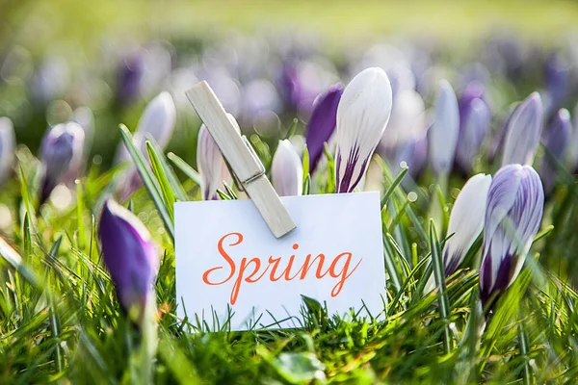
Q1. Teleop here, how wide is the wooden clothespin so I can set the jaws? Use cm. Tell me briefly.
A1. About 1.1 centimetres, judging by the image.

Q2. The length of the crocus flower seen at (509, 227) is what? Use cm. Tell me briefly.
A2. 5.6 centimetres.

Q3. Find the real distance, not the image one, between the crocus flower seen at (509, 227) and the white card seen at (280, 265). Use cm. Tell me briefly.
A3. Looks like 9.4 centimetres.

